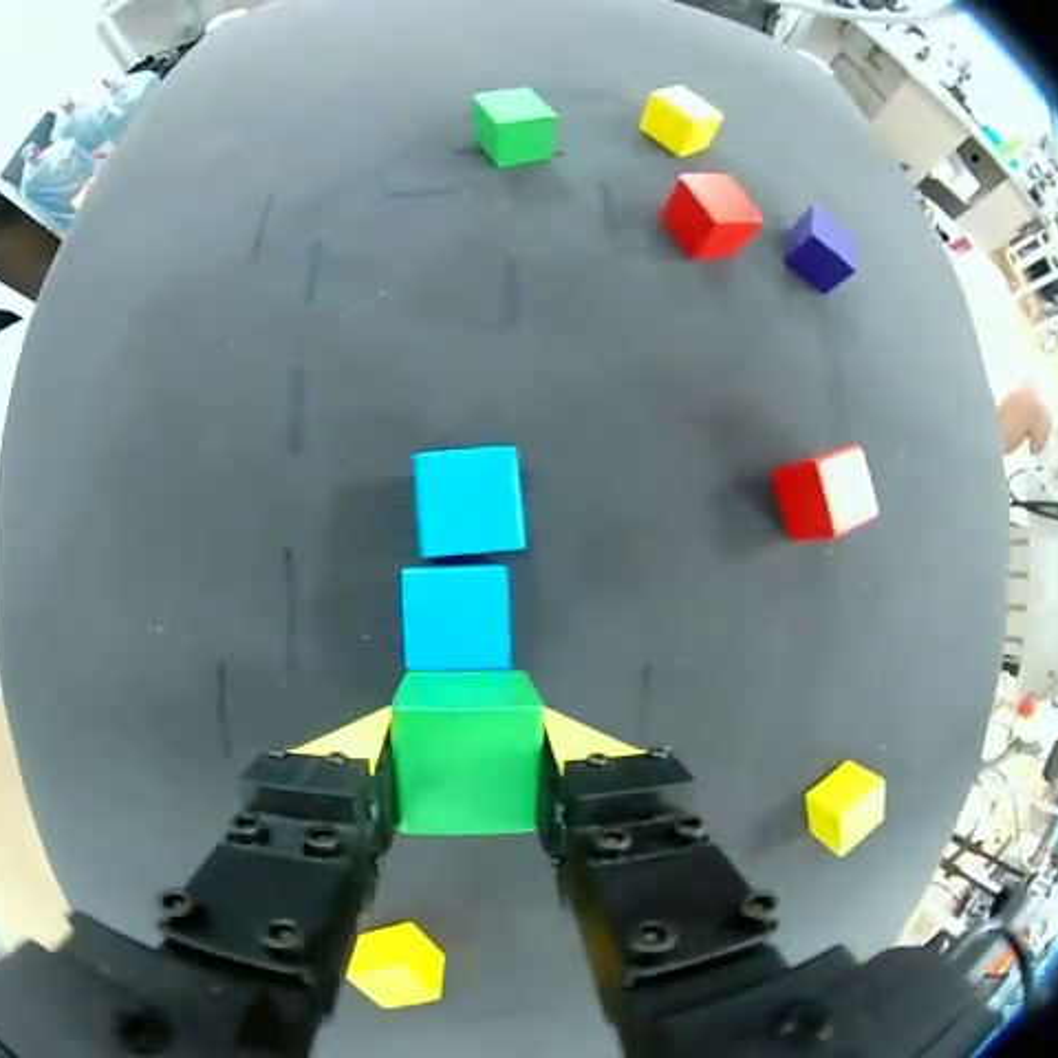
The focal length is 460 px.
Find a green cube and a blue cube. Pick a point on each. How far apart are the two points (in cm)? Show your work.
Green cube: pixel (521, 144), depth: about 15.4 cm
Blue cube: pixel (468, 486), depth: about 13.1 cm
Gap across the image: about 16.7 cm
Depth gap = 15.4 - 13.1 = 2.3 cm
Straight-line distance = sqrt(gap across the image^2 + depth gap^2) = sqrt(16.7^2 + 2.3^2) = 16.9 cm
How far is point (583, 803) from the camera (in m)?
0.064
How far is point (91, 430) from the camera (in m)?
0.165
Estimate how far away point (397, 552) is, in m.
0.160
